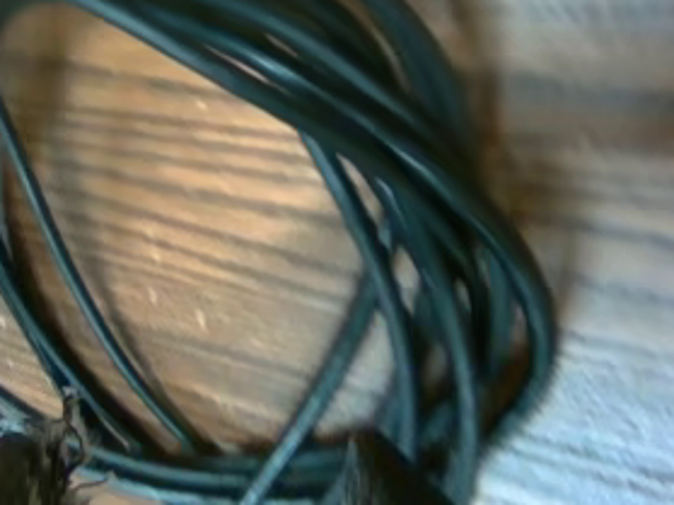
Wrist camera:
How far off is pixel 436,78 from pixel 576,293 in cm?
4
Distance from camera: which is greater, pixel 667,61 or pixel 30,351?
pixel 30,351
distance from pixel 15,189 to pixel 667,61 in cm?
14
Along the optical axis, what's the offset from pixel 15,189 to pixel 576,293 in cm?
-4
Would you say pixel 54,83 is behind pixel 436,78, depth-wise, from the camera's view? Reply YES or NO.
YES
